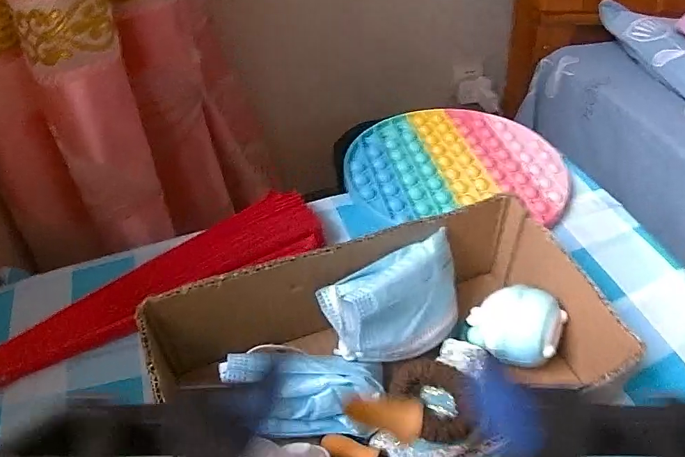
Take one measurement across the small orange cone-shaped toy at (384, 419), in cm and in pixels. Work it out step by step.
Physical span ~ 3.5 cm
Edges: (351, 419), (423, 421)
Span in pixels = sqrt((423 - 351)**2 + (421 - 419)**2) = 72 px
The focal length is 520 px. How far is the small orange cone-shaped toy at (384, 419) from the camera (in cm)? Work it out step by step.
Depth = focal length * physical span / span in pixels = 520 * 3.5 / 72 = 25.3 cm
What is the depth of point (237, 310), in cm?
27.4
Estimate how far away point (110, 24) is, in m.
0.336
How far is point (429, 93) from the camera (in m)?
1.199
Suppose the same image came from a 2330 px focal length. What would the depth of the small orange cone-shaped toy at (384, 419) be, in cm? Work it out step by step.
Depth = focal length * physical span / span in pixels = 2330 * 3.5 / 72 = 113.3 cm
